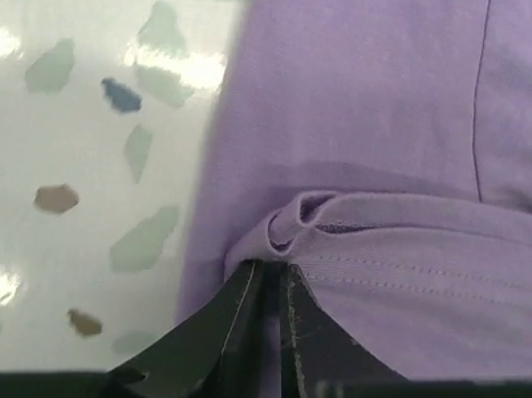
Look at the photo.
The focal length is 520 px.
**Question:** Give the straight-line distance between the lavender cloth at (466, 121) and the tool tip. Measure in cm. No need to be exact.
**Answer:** That's about 8 centimetres.

